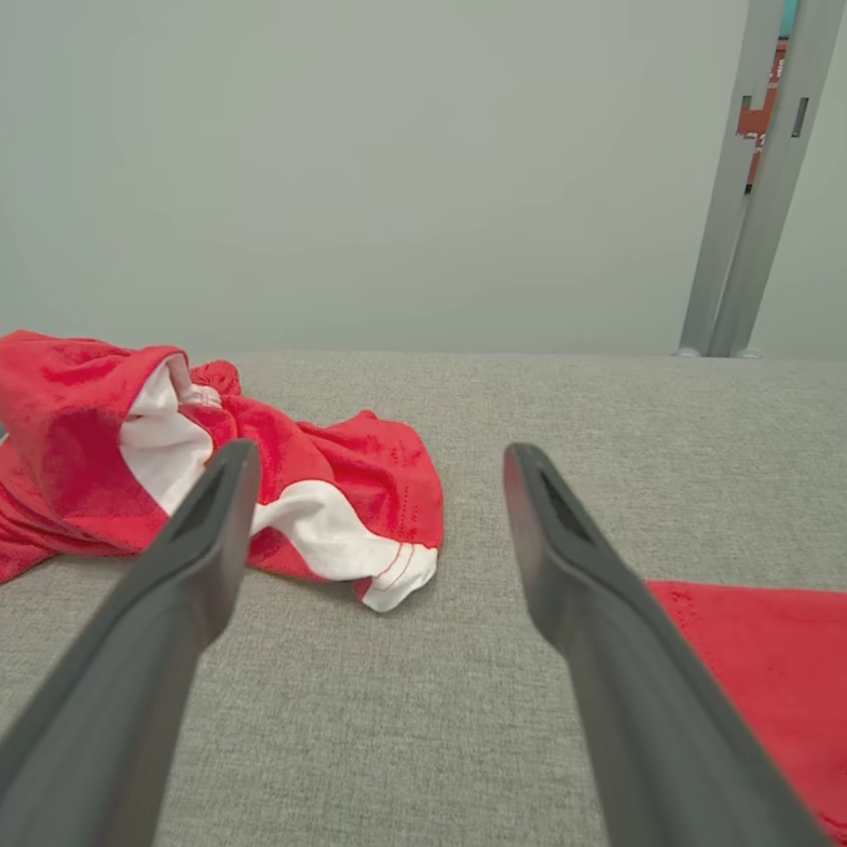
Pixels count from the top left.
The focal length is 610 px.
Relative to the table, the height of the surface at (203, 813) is 0.000 meters.
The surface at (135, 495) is 0.034 meters above the table.
